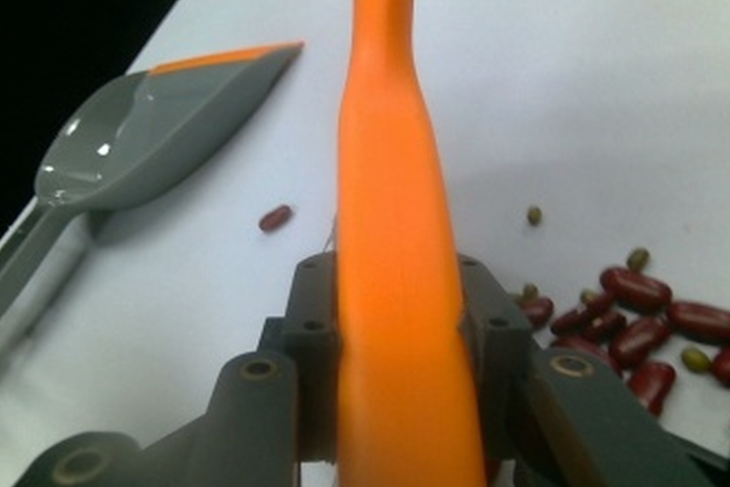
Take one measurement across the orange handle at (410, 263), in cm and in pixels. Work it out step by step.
Physical size ≈ 2.1 cm
Endpoints: (339, 263), (456, 263)
Size in pixels = 456 - 339 = 117 px
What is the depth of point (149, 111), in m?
0.349
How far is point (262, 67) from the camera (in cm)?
26.0
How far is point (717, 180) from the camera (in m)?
0.119
